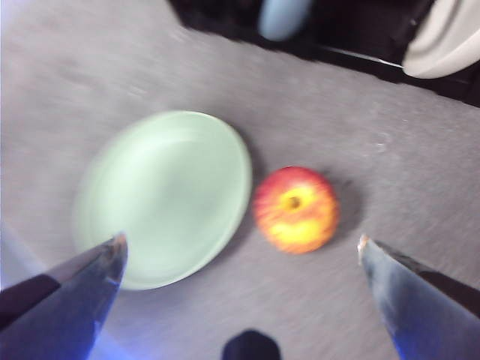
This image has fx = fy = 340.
If a wipe transition reveals the image starting from the left edge, is the gripper revealed after or before the apple? before
If the apple were moved to the opposite side of the gripper, would it then be to the left of the gripper from the camera's view? yes
